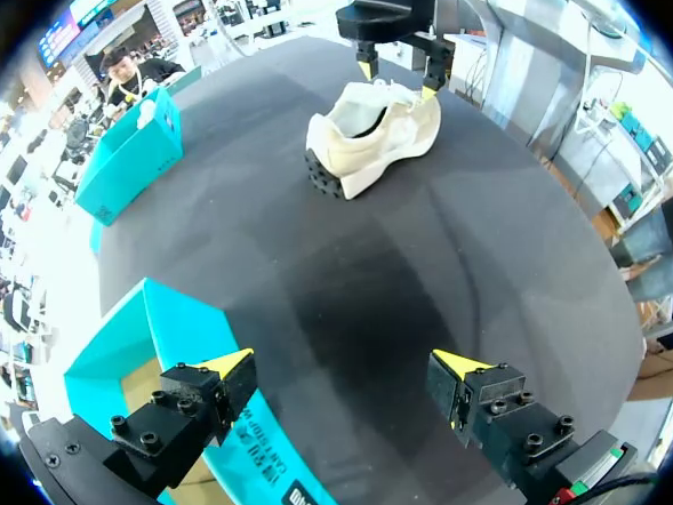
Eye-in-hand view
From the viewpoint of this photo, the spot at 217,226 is 35.9 cm away.
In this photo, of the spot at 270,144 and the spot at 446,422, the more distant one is the spot at 270,144.
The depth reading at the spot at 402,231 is 31.6 cm.
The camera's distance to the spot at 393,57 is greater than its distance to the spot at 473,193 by 163.3 cm.
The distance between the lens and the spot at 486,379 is 6.2 cm.
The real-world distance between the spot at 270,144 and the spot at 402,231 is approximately 30.4 cm.
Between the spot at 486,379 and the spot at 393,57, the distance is 295.4 cm.
